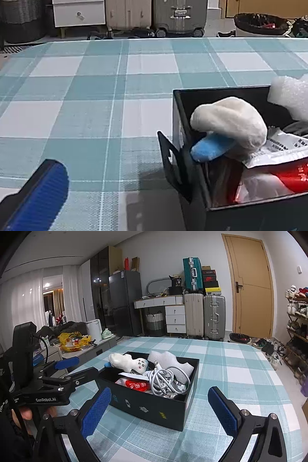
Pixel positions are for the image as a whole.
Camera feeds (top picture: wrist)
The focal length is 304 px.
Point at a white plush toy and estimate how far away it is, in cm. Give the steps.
Location: (230, 123)
Opposite edges: (199, 105), (266, 138)
Size in the image = sqrt((266 - 199)^2 + (138 - 105)^2) = 75 px
True size ≈ 4.1 cm
Depth = focal length * true size / size in the image = 304 * 4.1 / 75 = 16.6 cm
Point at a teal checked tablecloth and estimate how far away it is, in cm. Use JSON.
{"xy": [79, 101], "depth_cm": 34.8}
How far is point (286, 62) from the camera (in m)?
0.496
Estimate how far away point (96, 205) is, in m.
0.207
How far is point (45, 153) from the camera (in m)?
0.253
